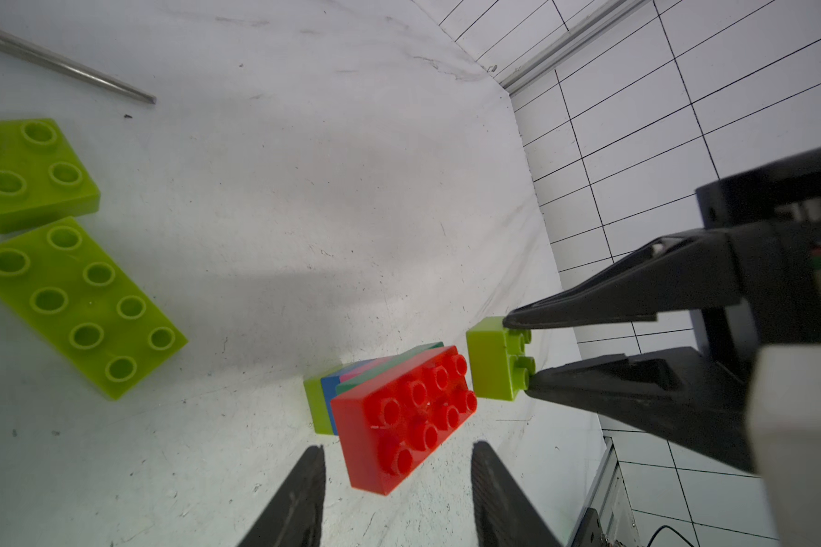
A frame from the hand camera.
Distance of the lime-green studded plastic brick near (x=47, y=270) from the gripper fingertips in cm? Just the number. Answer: 13.7
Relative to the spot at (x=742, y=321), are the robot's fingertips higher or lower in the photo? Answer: lower
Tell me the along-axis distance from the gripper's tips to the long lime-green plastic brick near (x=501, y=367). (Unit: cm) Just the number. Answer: 4.8
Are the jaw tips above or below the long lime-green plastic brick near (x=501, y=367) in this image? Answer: below
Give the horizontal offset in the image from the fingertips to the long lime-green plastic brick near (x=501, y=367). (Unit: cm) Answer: 5.0 right
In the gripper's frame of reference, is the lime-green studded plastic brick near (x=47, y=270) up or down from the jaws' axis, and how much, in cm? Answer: 4.0 up
